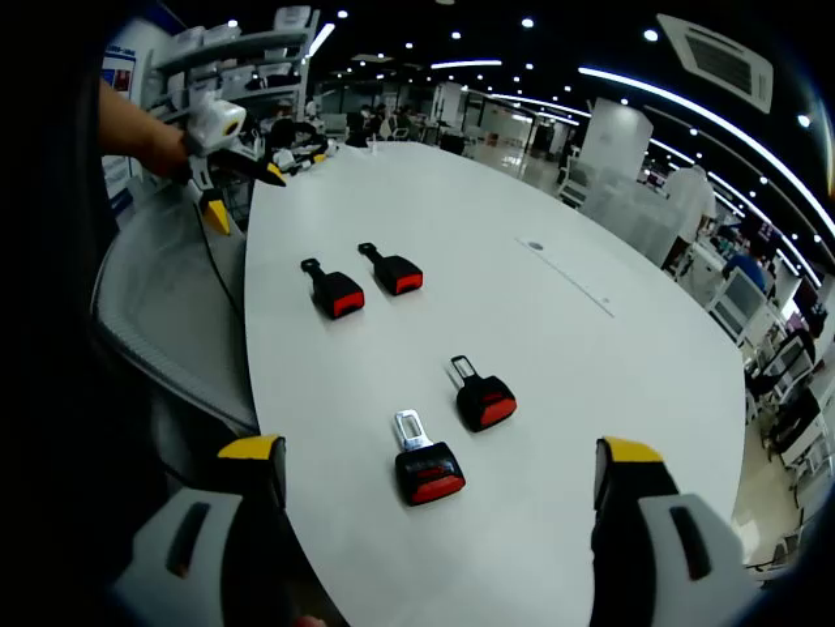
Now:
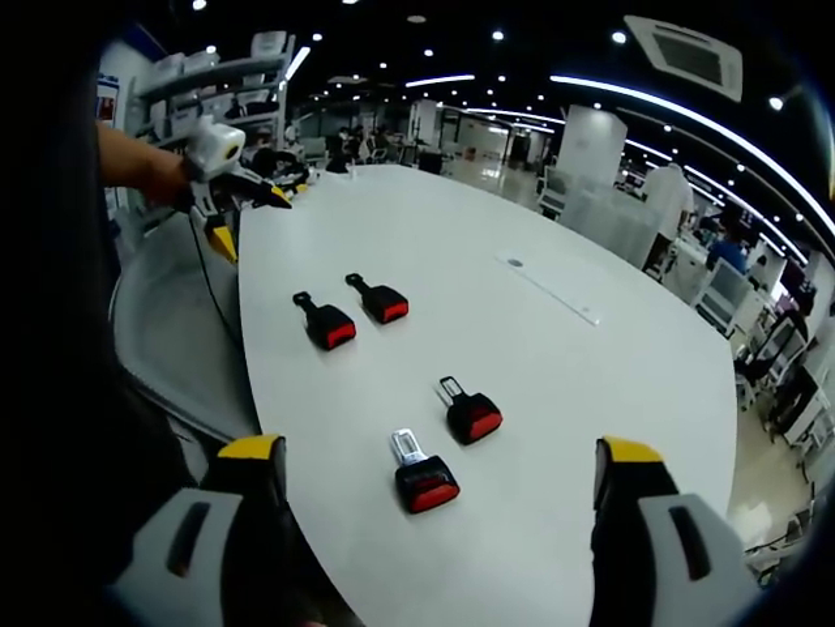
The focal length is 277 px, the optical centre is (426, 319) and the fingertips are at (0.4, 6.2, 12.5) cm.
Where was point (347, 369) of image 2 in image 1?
[353, 341]
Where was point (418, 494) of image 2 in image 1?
[420, 485]
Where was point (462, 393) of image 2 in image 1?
[475, 375]
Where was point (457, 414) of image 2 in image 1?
[467, 398]
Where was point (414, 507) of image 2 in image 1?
[414, 499]
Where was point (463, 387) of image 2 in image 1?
[476, 368]
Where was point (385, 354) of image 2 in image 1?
[394, 327]
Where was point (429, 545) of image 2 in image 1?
[429, 541]
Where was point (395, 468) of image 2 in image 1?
[396, 453]
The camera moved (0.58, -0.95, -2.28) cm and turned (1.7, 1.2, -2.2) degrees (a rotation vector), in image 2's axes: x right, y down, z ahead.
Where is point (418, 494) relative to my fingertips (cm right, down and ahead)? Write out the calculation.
Same point in image 1: (420, 485)
Lens distortion: too large to triangulate
Estimated depth ≈ 20.7 cm
Right of the camera ≈ -0.7 cm
Down from the camera ≈ 15.3 cm
From the fingertips = (right, down, depth) − fingertips = (-0.7, 15.3, 20.7) − (0.4, 6.2, 12.5) = (-1.1, 9.1, 8.2) cm
Would closing now pinch that exact spot? no
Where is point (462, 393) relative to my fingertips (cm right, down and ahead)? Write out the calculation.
Same point in image 1: (475, 375)
Lens distortion: small
Corrected for the turn = (475, 375) rotated by (-1.7, -1.2, 2.2) degrees = (467, 385)
Disparity in y = 385 − 393 = -8 px, too small to triangulate
Estimated depth ≈ 32.4 cm
Right of the camera ≈ 4.3 cm
Down from the camera ≈ 8.9 cm
From the fingertips = (right, down, depth) − fingertips = (4.3, 8.9, 32.4) − (0.4, 6.2, 12.5) = (3.9, 2.7, 19.9) cm
Would closing now pinch that exact spot? no
